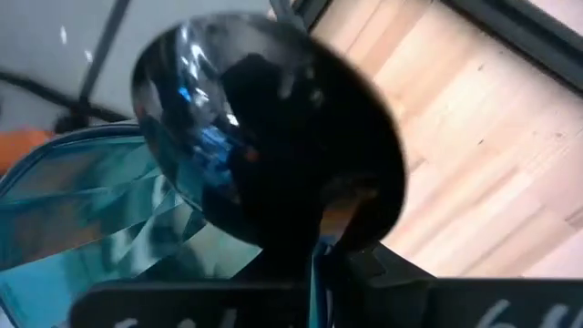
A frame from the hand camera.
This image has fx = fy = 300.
Q1. Estimate the real-world distance between the point at (399, 268) and the point at (507, 22). Use cm. Digits only.
A1. 22.6

Q2. Given 10 cm, is the point at (507, 22) nearer the camera than that?
A2. No

Q3. So how far away from us is the point at (378, 62) in this picture, in cm? Digits only.
A3. 24.5

